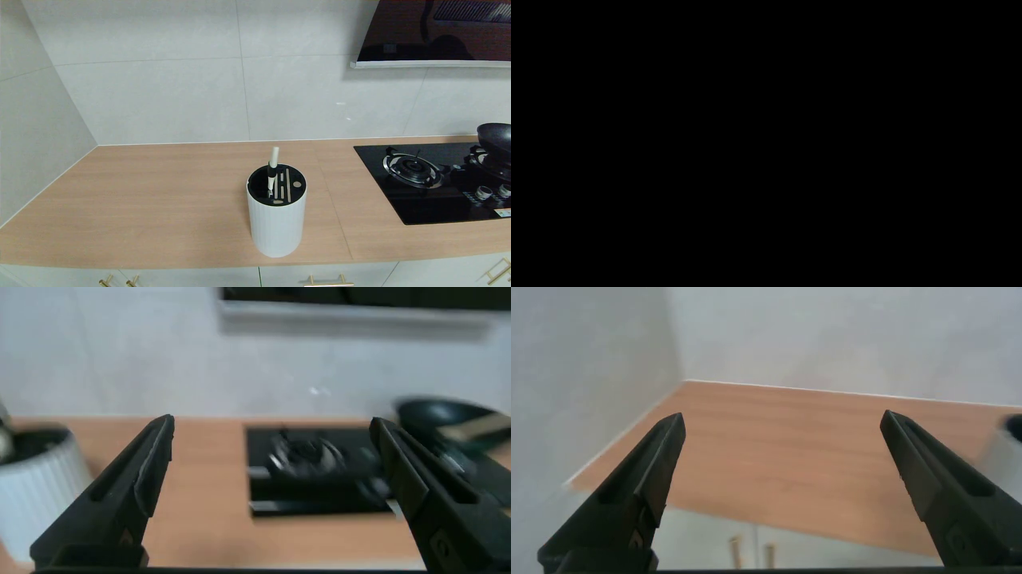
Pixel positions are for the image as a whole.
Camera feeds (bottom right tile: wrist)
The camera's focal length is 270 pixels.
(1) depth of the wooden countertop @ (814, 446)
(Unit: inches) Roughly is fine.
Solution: 28 in.
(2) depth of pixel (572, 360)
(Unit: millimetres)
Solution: 597 mm.
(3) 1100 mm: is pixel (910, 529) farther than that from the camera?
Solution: No.
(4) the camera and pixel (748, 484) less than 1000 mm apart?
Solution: Yes.
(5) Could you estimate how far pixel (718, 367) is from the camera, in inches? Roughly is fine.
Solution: 39 in.
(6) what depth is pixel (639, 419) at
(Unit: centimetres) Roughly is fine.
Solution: 83 cm.
